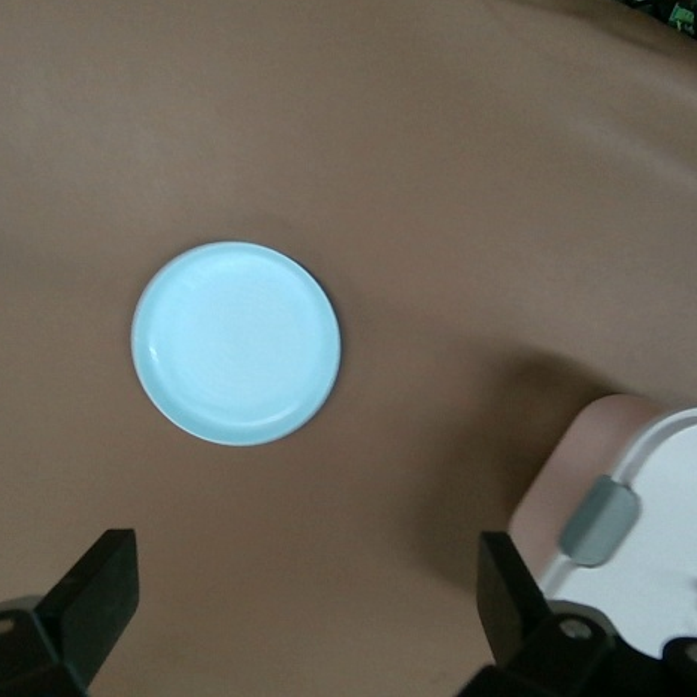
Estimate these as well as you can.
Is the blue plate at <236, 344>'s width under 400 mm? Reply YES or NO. YES
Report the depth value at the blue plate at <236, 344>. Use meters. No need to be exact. 0.53
